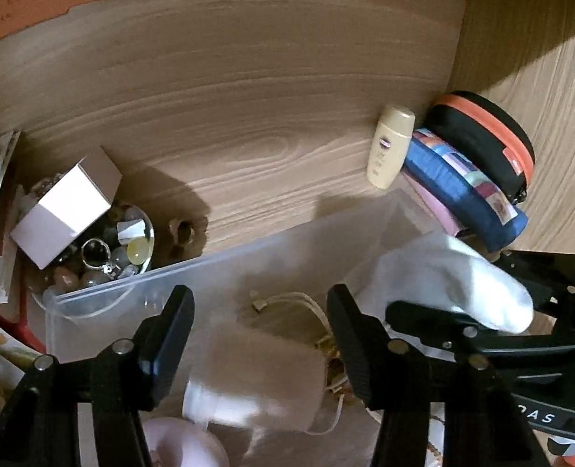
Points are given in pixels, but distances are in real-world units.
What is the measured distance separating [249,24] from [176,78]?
7.0 cm

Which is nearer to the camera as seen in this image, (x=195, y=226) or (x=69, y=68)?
(x=69, y=68)

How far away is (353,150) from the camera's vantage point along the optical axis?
0.329m

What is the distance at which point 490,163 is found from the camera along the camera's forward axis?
259 mm

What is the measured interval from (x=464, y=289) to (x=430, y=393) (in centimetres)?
9.5

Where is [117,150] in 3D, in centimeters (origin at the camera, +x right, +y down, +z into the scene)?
(-13.1, -6.4, 18.8)

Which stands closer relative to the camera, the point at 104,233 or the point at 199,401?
the point at 199,401

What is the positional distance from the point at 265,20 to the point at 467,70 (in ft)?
0.967

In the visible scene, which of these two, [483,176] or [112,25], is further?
[483,176]

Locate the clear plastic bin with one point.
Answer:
[214,261]

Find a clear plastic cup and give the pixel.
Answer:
[256, 388]

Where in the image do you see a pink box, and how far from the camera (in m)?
[66,210], 0.128 m

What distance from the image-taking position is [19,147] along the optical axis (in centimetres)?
13.3

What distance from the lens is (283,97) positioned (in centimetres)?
23.4

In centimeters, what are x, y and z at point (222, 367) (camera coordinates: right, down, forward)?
(-3.1, 6.7, 12.9)

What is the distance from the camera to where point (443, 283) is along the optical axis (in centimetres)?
14.0

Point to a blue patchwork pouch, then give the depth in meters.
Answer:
(462, 192), 0.259 meters

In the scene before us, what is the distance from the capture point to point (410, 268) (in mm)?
150

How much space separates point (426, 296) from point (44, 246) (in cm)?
22.5

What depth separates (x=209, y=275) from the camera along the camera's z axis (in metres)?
0.165

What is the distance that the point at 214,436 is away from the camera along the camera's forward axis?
0.122 m

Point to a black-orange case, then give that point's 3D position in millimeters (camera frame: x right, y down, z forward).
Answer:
(490, 135), at (232, -105, 250)

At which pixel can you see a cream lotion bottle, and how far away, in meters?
[388, 145], 0.296 meters
